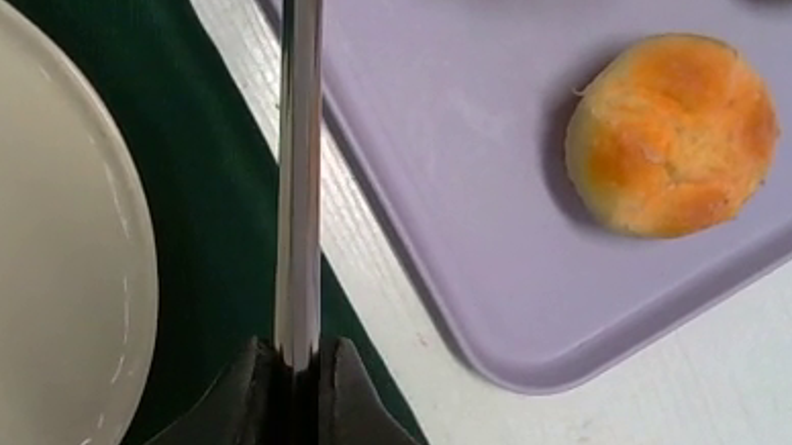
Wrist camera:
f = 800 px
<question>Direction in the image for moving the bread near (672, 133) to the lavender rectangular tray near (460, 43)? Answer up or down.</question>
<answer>up</answer>
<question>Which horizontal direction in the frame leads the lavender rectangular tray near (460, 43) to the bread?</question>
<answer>right</answer>
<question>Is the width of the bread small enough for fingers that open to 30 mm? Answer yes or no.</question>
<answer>no</answer>
